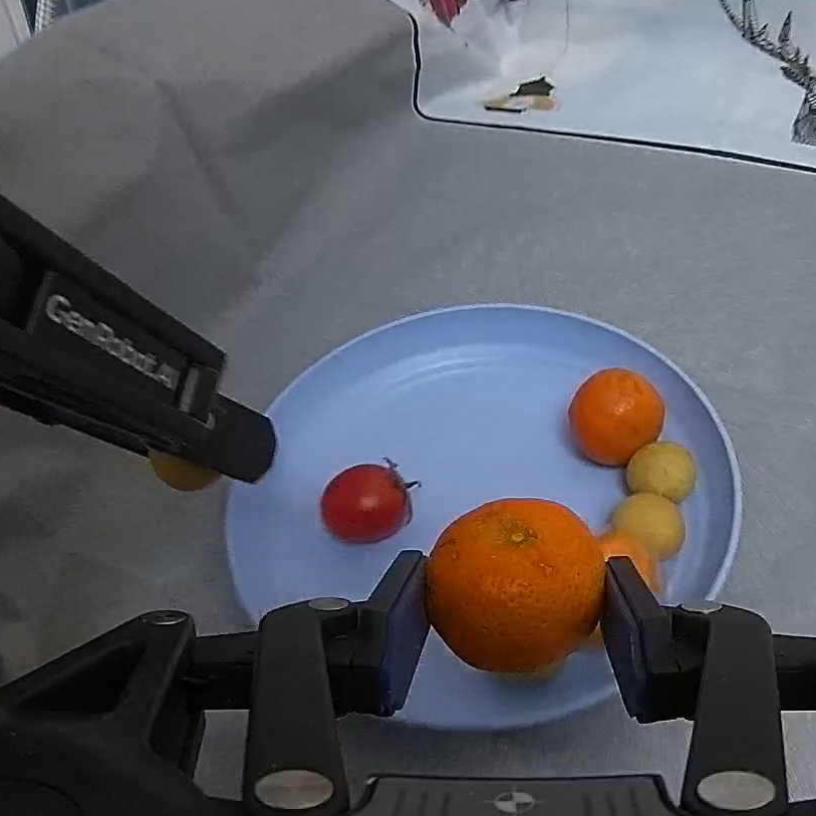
**Question:** Which way should I push the large orange mandarin @ column 515, row 574 to get it closer to the red cherry tomato @ column 364, row 506: right or left, from the camera's view?
**Answer:** Left

**Question:** Suppose the image is cut down the middle and the two halves trade places. Would the small orange fruit @ column 615, row 411 then sit in the right-hand half?
**Answer:** No

**Question:** Which has fewer pixel columns between it and the image's left edge: the small orange fruit @ column 615, row 411 or the red cherry tomato @ column 364, row 506?
**Answer:** The red cherry tomato

**Question:** If this picture were rotated 180 degrees, would the large orange mandarin @ column 515, row 574 end up to the right or left of the rough yellow fruit @ column 665, row 470?
**Answer:** Right

